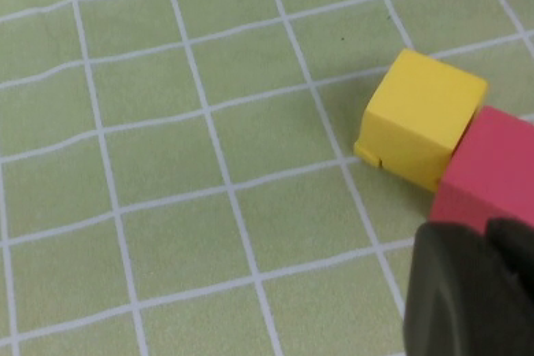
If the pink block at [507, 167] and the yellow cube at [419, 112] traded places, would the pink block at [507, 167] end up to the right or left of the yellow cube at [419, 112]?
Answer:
left
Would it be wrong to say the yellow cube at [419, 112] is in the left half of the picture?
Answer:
yes
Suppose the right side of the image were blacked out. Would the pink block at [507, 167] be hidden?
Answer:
yes
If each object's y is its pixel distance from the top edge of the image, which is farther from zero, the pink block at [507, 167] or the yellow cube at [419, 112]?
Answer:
the pink block
